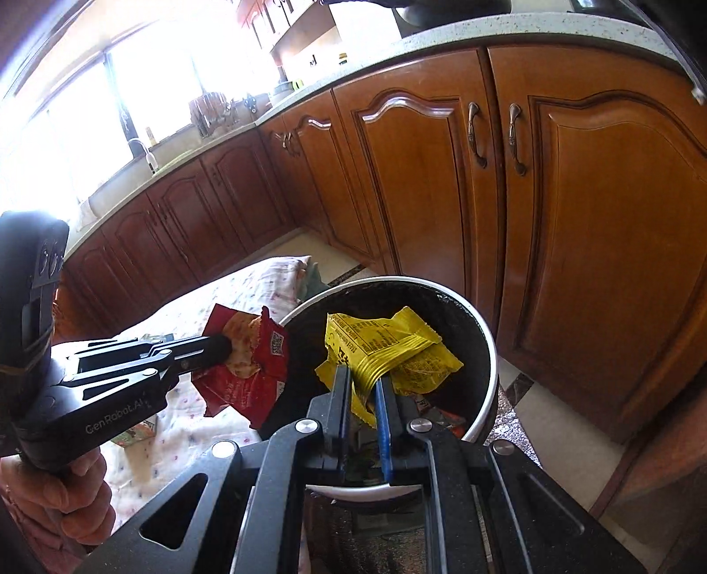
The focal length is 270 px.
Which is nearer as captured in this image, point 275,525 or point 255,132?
point 275,525

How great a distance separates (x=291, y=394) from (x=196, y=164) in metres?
1.416

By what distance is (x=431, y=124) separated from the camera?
40.5 centimetres

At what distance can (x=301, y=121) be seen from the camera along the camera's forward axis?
30.61 inches

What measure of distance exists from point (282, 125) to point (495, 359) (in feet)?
3.786

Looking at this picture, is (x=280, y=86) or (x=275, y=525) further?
(x=280, y=86)

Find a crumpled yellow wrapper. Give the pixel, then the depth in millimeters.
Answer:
[389, 349], 129 millimeters

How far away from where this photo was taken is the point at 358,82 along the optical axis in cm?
46.5

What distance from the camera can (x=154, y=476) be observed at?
0.186m

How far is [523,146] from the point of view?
291mm

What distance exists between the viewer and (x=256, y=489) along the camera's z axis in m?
0.051

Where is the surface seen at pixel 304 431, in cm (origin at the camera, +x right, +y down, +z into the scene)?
(-1.6, 3.9, 7.5)

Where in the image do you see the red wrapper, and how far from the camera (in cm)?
(248, 375), 15.0 cm

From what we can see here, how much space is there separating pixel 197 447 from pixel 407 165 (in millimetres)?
619

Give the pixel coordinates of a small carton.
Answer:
(135, 435)

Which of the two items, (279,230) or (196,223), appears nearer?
(196,223)

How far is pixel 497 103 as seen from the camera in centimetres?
27.6

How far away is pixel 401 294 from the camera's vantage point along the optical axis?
26.6cm

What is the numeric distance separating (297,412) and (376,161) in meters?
0.609

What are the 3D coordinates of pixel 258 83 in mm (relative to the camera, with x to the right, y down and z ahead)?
(-690, -1534, 1335)
